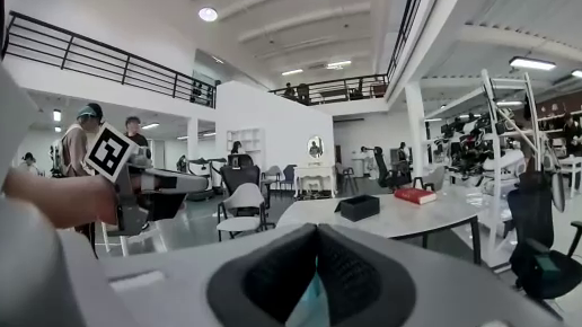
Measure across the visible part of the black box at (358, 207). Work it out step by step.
Actual size ≈ 23.2 cm
Edges: (340, 213), (379, 202)
Apparent size = √((379 - 340)² + (213 - 202)²) = 41 px
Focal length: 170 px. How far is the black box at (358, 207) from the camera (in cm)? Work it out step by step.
Depth = focal length · actual size / apparent size = 170 · 23.2 / 41 = 96.2 cm
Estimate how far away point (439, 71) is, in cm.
310.9
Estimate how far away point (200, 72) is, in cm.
606.5
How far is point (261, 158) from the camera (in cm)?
486.1
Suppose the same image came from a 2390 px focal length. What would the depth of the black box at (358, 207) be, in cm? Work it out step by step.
Depth = focal length · actual size / apparent size = 2390 · 23.2 / 41 = 1352.4 cm
